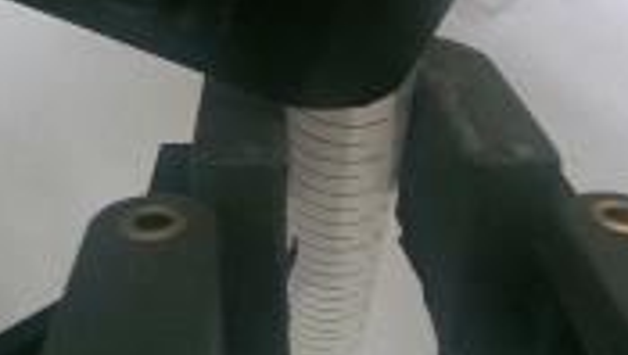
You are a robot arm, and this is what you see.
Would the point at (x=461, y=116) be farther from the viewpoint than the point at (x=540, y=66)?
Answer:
No
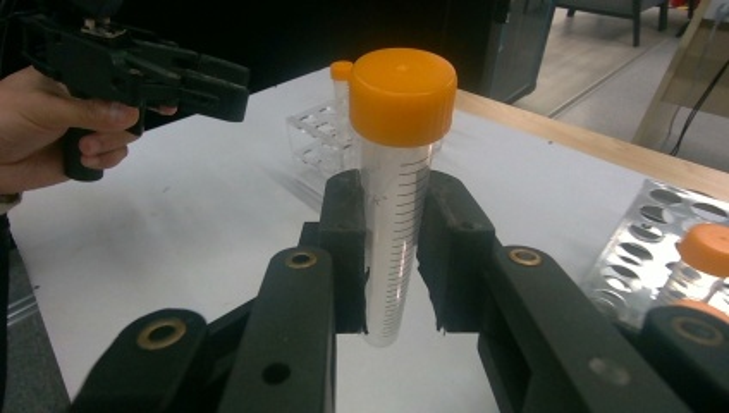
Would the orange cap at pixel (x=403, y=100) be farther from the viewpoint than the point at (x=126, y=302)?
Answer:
No
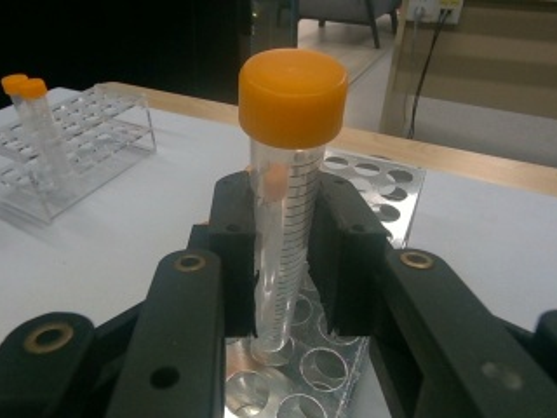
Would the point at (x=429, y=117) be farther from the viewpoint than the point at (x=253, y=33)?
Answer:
Yes
